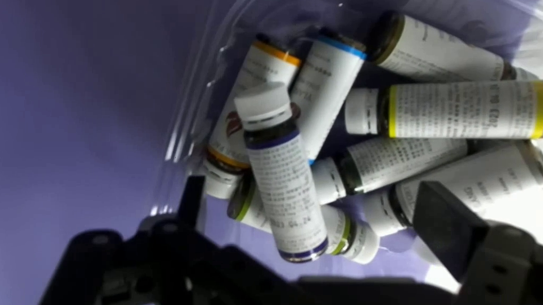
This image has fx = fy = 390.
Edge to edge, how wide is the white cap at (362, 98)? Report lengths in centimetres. 1.4cm
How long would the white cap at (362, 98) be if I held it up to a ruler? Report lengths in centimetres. 2.1cm
